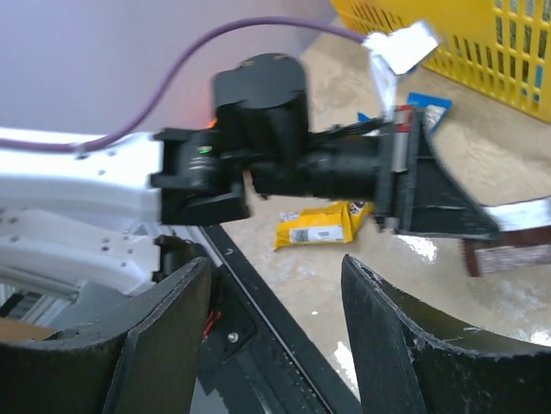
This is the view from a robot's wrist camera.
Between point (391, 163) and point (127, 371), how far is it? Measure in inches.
Around 9.9 inches.
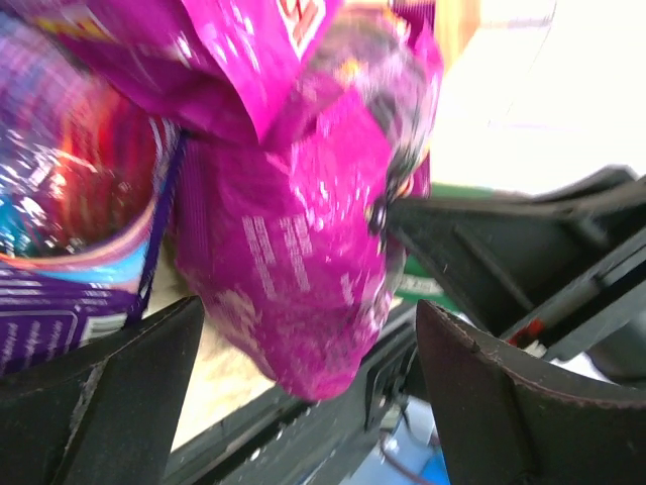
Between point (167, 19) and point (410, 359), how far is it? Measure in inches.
Around 16.5 inches.
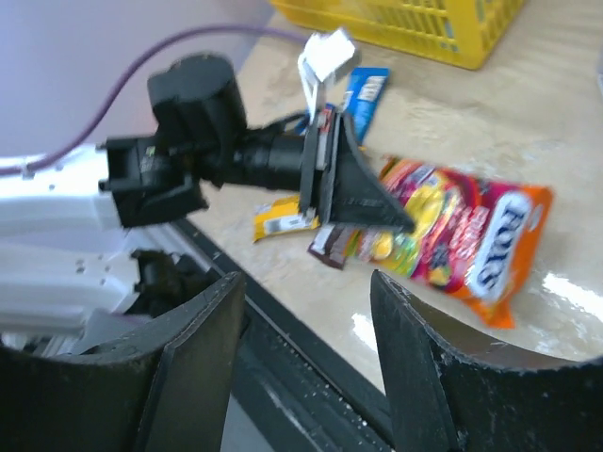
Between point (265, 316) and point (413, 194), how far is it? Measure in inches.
Around 11.8 inches.
